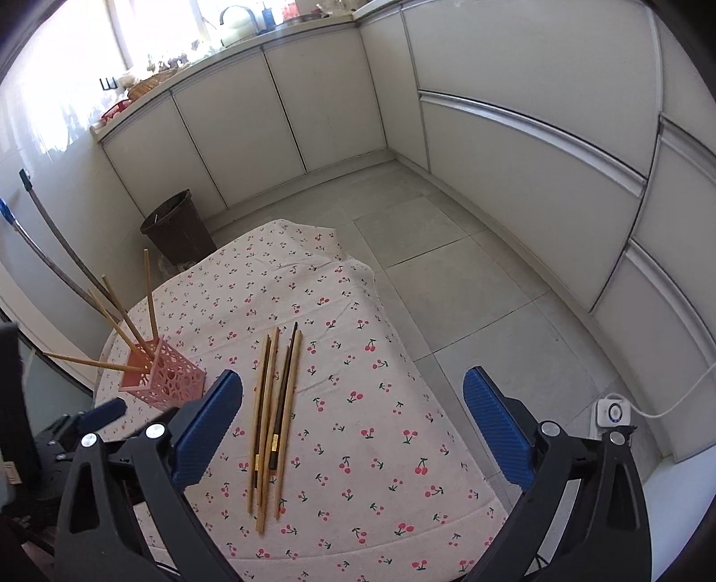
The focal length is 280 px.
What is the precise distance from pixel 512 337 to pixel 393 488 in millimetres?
471

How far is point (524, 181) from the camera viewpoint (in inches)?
19.35

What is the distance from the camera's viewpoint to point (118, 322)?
21.36 inches

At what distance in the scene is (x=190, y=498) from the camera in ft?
0.752

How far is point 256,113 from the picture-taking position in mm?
895

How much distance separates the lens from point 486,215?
2.465ft

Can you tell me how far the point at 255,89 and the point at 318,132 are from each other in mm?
346

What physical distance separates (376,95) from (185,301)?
1116mm

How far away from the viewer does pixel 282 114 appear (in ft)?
3.080

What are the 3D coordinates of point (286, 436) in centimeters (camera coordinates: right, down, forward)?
(-7.4, 15.7, 27.1)

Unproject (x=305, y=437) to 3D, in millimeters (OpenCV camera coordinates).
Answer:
(-52, 155, 268)

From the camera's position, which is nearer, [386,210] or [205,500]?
[205,500]

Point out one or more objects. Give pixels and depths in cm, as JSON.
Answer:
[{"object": "dark waste bin", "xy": [177, 228], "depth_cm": 86.1}, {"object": "holder", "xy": [165, 381], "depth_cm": 26.9}]

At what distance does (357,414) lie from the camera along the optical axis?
0.900 feet

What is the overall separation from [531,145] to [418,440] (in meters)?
0.565

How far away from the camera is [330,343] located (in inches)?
13.52

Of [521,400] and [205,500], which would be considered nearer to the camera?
[205,500]

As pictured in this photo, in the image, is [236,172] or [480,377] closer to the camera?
[480,377]
